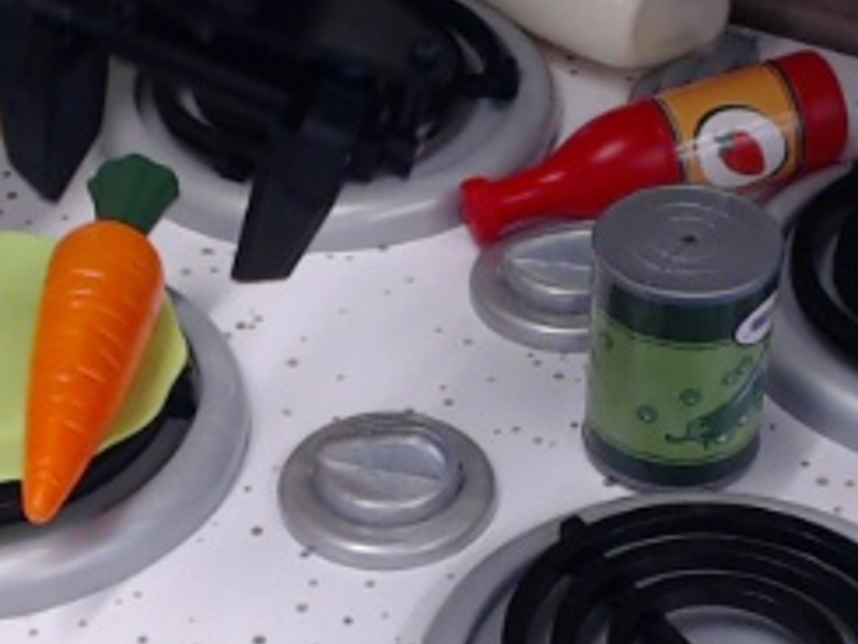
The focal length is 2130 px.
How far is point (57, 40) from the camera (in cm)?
42.1
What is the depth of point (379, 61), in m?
0.407
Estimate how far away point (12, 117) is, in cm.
43.8
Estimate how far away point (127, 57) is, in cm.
42.8
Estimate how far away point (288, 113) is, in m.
0.419
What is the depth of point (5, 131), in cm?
44.2
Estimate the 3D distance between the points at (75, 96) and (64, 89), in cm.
1.0
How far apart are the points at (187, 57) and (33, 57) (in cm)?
3.0
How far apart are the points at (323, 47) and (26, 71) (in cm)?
6.5
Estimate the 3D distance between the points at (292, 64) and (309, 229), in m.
0.033
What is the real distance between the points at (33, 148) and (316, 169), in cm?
6.5
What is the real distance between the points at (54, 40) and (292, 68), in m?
0.047
